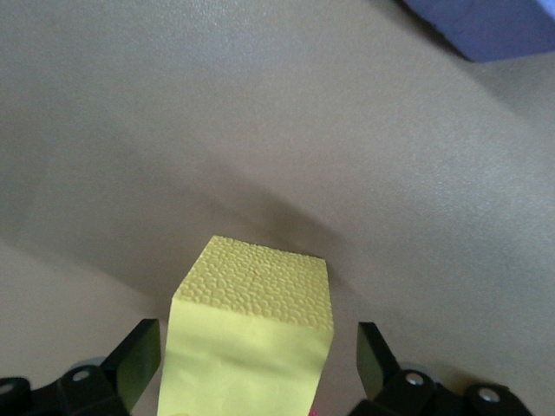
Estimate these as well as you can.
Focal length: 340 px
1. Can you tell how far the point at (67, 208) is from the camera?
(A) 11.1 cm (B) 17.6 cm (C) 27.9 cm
(B) 17.6 cm
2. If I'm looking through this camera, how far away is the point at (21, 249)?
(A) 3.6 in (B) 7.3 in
(B) 7.3 in
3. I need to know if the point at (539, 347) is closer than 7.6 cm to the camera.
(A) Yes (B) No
(B) No
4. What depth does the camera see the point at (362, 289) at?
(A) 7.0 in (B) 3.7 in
(A) 7.0 in
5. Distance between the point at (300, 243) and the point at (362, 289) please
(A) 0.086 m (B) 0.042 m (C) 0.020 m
(B) 0.042 m
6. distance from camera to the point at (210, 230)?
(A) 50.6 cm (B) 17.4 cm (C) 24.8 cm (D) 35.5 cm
(B) 17.4 cm
